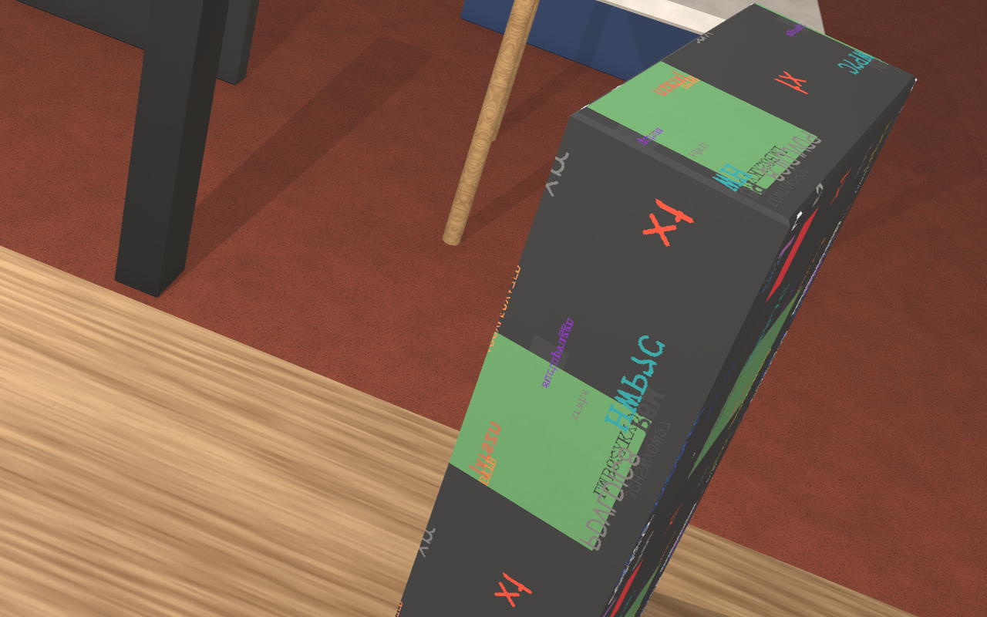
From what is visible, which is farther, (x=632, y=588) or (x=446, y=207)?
(x=446, y=207)

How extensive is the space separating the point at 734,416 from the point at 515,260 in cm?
161.5

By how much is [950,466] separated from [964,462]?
34 mm

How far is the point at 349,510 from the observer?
357 mm

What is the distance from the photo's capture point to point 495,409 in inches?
8.93

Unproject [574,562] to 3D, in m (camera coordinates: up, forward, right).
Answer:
(-0.048, 0.232, 0.015)

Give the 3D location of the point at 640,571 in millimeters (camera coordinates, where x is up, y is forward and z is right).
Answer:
(-56, 266, 32)

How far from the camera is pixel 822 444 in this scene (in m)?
1.725

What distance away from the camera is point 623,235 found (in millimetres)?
200

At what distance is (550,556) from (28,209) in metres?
1.564

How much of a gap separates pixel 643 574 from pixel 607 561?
55 mm

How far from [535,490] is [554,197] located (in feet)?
0.192

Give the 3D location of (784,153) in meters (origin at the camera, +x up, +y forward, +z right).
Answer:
(0.026, 0.206, 0.048)

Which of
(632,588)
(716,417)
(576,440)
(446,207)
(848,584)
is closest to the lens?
(576,440)

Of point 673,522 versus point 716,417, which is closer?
point 716,417

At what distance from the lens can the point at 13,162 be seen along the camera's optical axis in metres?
1.733

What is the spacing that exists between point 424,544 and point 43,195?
1.572 m

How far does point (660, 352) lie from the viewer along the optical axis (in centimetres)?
20.5

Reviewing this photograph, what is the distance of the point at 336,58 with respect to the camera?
2295 mm

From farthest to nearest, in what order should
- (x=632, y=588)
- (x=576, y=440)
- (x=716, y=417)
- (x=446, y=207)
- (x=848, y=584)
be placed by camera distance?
(x=446, y=207) → (x=848, y=584) → (x=632, y=588) → (x=716, y=417) → (x=576, y=440)

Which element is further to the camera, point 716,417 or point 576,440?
point 716,417

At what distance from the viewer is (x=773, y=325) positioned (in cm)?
25.1

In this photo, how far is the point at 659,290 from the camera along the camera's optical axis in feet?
0.658
